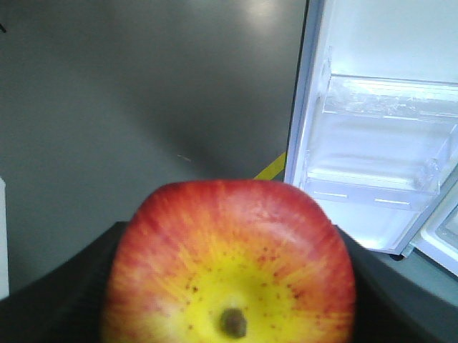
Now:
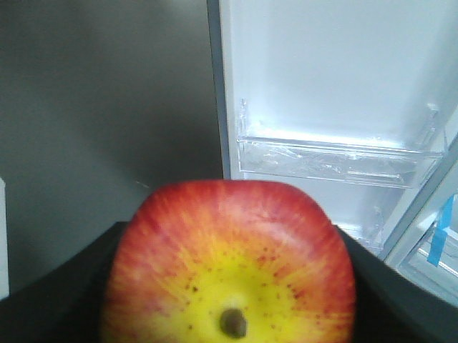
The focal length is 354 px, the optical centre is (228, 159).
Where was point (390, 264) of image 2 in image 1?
[434, 218]
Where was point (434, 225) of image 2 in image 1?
out of view
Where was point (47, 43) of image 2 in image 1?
[86, 28]
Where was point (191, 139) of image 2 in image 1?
[230, 117]
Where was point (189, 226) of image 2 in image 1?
moved
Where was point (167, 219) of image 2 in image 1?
moved
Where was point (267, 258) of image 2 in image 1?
moved
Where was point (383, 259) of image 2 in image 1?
[432, 210]
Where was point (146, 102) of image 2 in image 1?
[184, 83]
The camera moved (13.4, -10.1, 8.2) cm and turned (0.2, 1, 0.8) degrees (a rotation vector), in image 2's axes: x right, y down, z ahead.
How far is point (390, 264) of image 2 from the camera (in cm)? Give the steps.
In image 1: (434, 218)
Lens distortion: small
Corrected for the turn = (434, 218) rotated by (-0.2, -1, -0.8) degrees = (427, 216)
Shift in y = 216 - 264 = -48 px
Pixels from centre = 216 - 159 = 57 px
Depth = (focal length * move down - pixels from centre * move ahead) / shift = (354 * (-10.1) - 57 * 8.2) / (-48) = (-3575.4 - 467.4) / (-48) = -4042.8 / (-48) = 84.2 cm
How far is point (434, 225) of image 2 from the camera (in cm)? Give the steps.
In image 1: out of view, so can't triangulate
Depth by eye: about 81.2 cm
